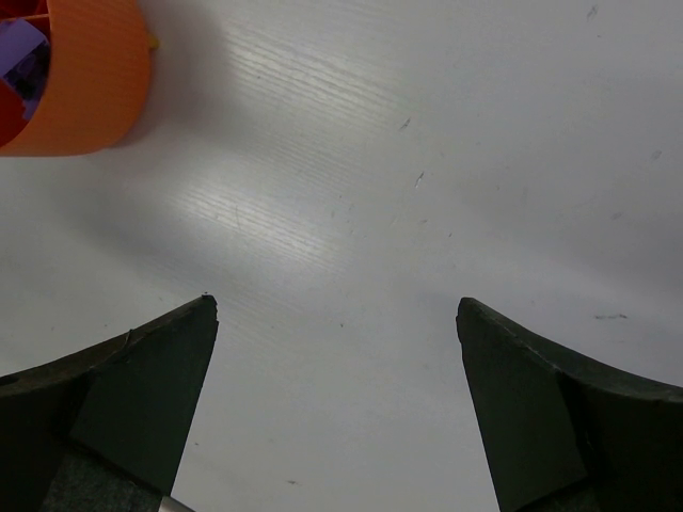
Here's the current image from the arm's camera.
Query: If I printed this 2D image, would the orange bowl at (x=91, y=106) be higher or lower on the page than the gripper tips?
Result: higher
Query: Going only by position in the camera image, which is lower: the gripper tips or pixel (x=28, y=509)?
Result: pixel (x=28, y=509)
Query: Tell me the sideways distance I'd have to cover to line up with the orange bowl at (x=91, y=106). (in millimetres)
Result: 161 millimetres to the left
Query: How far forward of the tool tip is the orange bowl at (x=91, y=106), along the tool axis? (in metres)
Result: 0.159 metres
